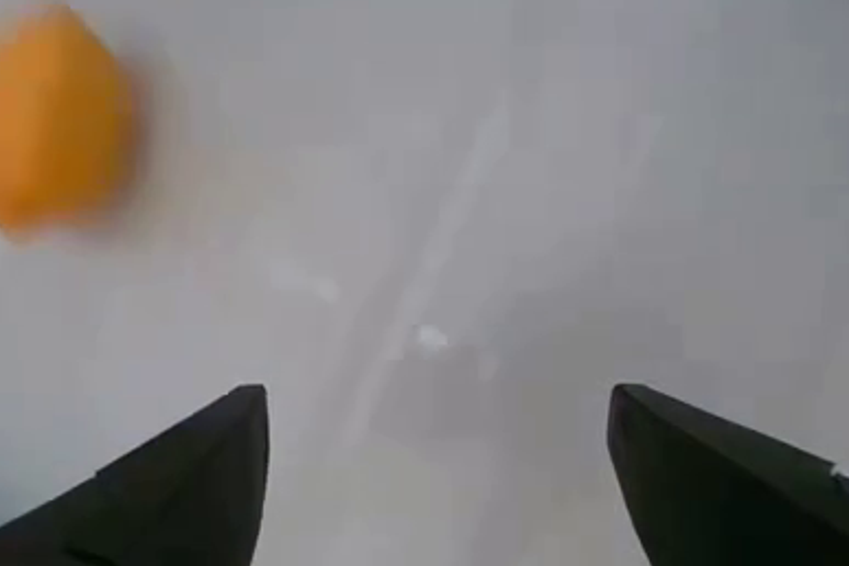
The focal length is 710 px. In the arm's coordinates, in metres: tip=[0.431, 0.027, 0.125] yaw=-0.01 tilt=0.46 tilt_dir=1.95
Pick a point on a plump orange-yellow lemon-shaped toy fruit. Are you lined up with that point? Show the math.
Plump orange-yellow lemon-shaped toy fruit: at (49, 99)
Going straight down, the gripper lands at: (478, 390)
Offset right in the image ≈ -0.129 m
Offset up in the image ≈ 0.093 m
Image right, in the arm's axes = (cos(yaw), sin(yaw)) = (cos(-0.01), sin(-0.01)) = (1.000, -0.010)
Image up, in the arm's axes = (-sin(yaw), cos(yaw)) = (0.010, 1.000)
Move = offset right × image right + offset up × image up = -0.129 × (1.000, -0.010) + 0.093 × (0.010, 1.000) = (-0.128, 0.094) m
New position = tip + move = (0.431, 0.027) + (-0.128, 0.094) = (0.303, 0.121) m
Distance to move = √((-0.128)² + 0.094²) = 0.159 m
Lined up (within 0.02 m)? 0.159 ≥ 0.02, so no
